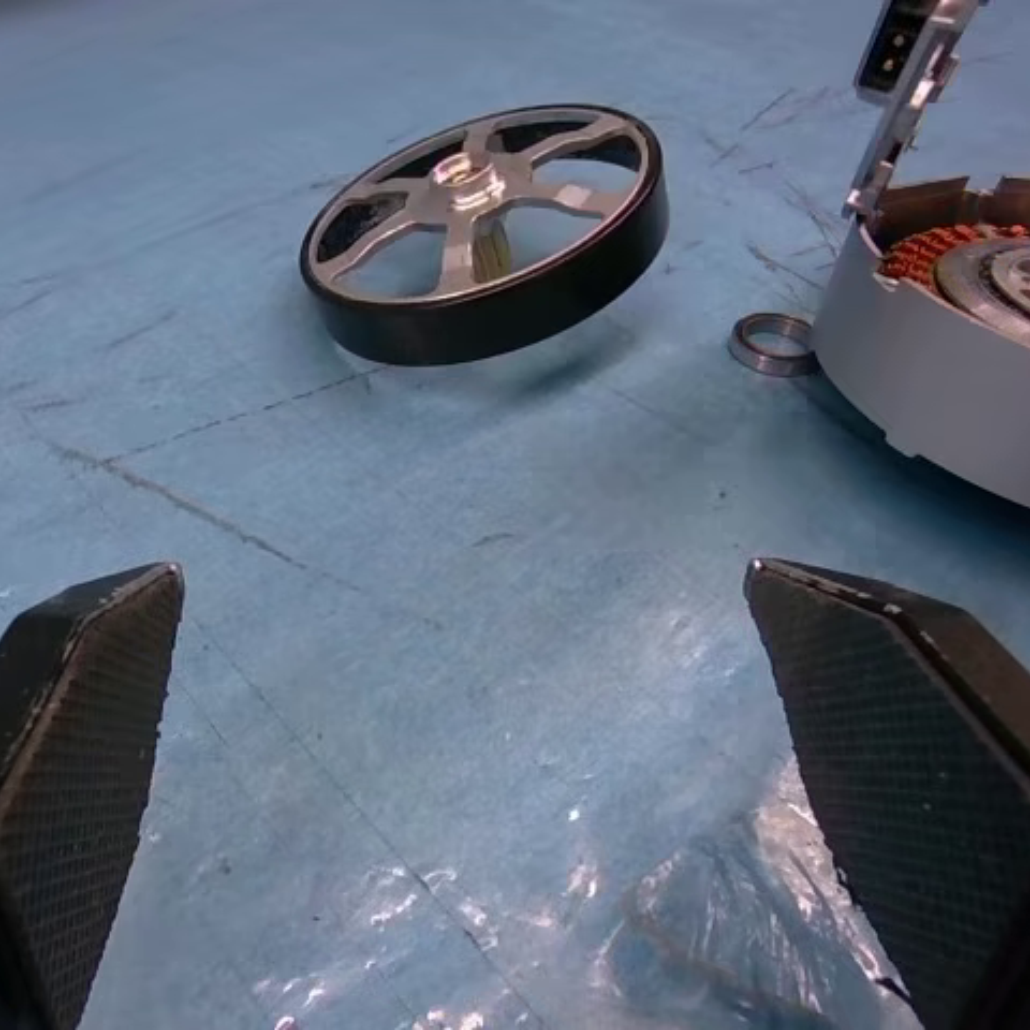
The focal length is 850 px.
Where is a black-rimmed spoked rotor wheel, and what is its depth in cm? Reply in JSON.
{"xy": [449, 187], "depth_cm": 18.6}
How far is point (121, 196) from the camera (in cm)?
26.7
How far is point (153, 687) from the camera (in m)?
0.10
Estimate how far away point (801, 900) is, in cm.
11.0
